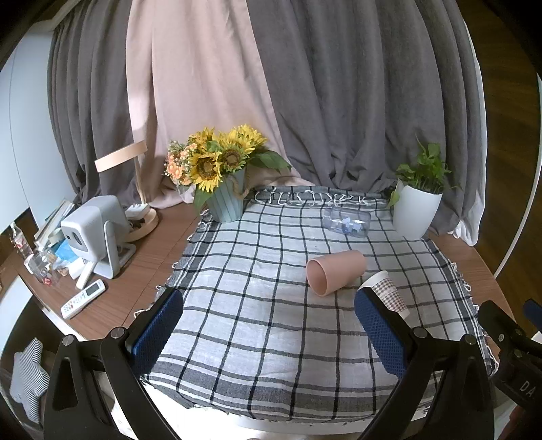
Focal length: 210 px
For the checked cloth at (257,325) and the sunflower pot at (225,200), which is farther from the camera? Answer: The sunflower pot.
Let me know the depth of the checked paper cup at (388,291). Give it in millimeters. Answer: Around 297 millimeters.
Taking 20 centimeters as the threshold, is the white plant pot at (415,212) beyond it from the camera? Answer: Yes.
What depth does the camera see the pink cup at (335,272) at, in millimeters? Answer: Around 348 millimeters.
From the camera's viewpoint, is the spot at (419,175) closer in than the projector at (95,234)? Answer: No.
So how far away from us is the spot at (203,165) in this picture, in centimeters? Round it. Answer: Around 45 centimeters.
